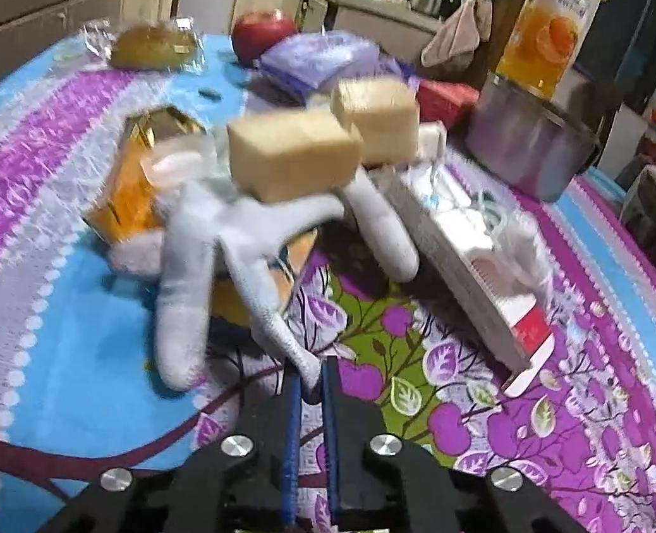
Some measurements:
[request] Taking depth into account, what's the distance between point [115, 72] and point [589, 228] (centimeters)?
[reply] 53.9 cm
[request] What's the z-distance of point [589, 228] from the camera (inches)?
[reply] 14.4 in
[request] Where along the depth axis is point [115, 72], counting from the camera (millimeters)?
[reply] 321 mm
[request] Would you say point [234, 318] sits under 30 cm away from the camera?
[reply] yep
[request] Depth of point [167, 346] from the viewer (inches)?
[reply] 5.0 in
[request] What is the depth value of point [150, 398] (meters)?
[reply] 0.125 m
